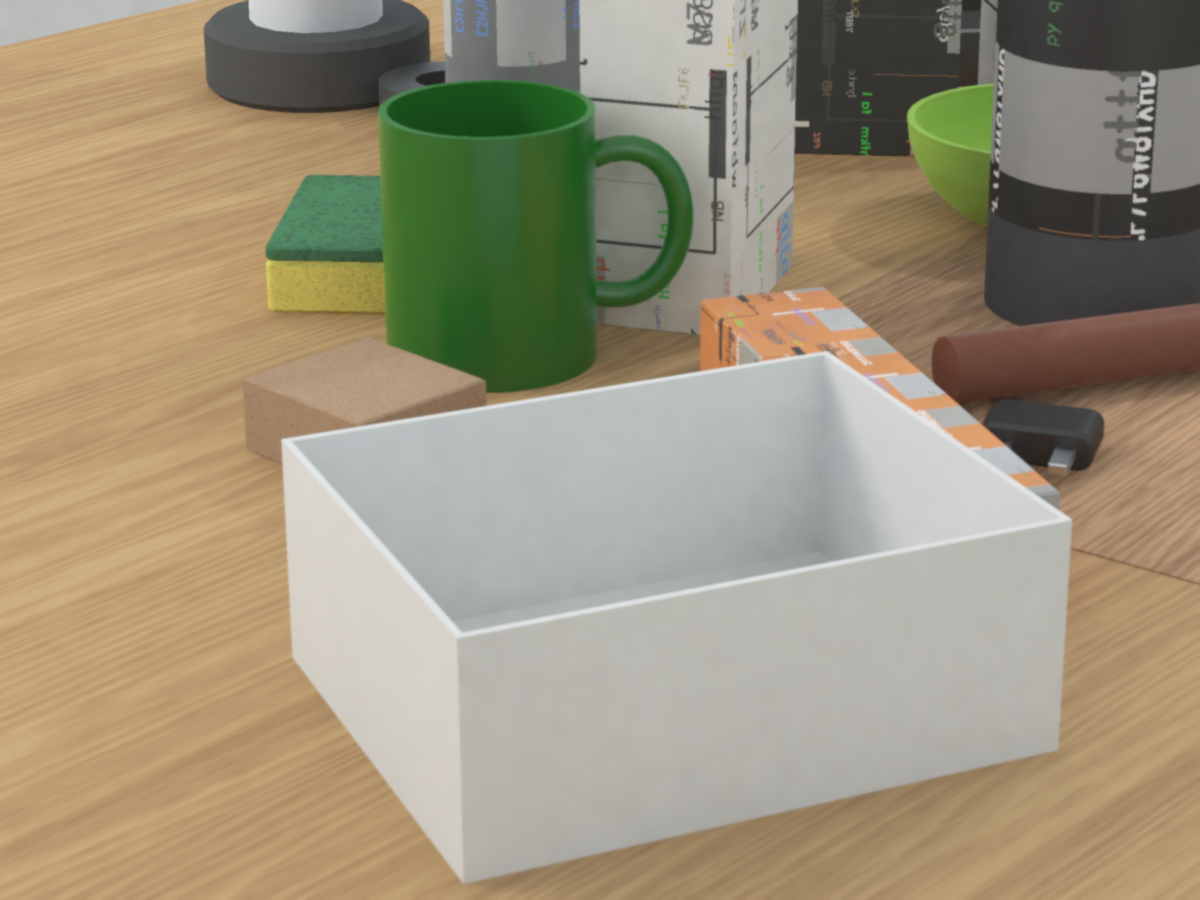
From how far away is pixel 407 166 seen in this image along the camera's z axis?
1046 mm

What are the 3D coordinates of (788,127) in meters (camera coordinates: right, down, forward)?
(0.076, -0.129, 1.166)

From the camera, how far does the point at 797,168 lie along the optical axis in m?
1.327

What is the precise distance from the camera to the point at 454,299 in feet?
3.463

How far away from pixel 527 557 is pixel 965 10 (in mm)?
783

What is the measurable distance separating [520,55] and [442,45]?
31.7 centimetres

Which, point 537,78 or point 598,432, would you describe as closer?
point 598,432

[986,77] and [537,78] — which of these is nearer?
[537,78]

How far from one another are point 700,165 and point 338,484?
0.295m

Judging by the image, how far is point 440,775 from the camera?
0.750 metres

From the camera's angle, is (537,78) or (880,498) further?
(537,78)

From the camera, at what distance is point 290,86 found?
4.620 ft

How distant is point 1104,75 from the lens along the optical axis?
1.075 metres

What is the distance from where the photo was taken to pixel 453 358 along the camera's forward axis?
1.065m

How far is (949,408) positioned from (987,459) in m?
0.044

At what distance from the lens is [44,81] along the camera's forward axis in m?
1.474

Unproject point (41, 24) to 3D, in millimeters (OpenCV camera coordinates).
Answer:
(-702, -535, 3655)
